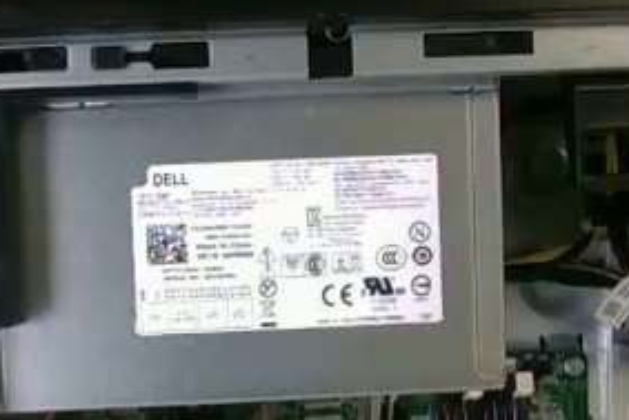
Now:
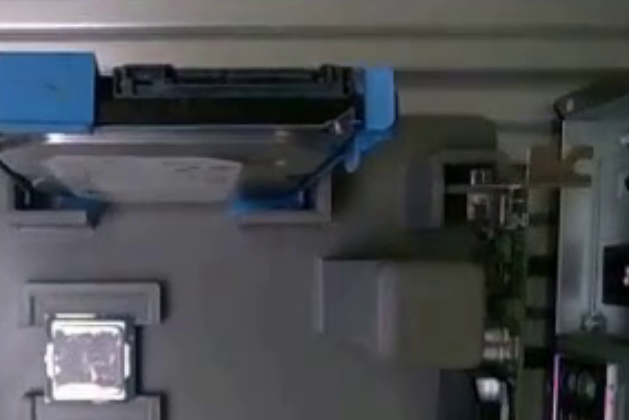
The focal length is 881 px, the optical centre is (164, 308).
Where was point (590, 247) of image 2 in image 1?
hidden
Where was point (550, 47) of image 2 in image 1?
out of view
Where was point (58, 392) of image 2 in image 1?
out of view
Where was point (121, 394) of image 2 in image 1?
out of view
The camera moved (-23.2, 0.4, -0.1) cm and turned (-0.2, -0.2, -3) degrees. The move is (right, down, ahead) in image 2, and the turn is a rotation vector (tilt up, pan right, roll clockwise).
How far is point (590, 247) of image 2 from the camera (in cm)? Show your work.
In image 1: hidden, so can't triangulate
Depth ≈ 36.2 cm
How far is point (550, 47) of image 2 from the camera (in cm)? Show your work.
In image 1: out of view, so can't triangulate
Depth ≈ 37.0 cm
